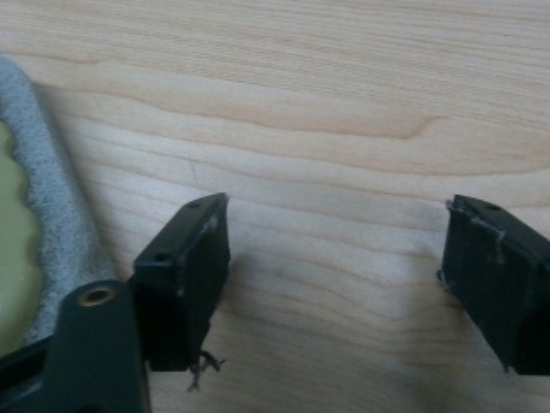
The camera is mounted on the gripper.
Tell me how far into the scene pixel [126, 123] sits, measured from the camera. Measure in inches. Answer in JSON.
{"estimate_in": 5}
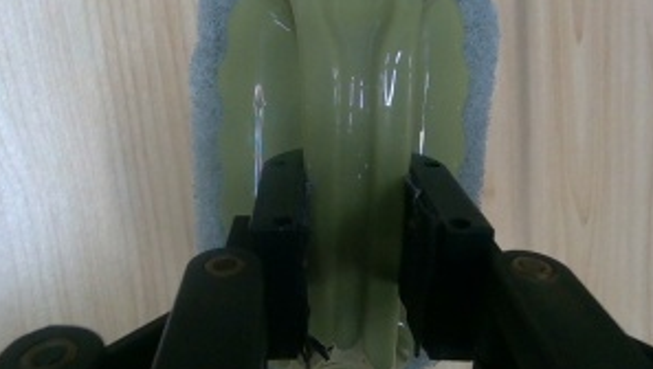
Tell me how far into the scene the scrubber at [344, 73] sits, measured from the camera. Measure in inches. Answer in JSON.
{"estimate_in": 4}
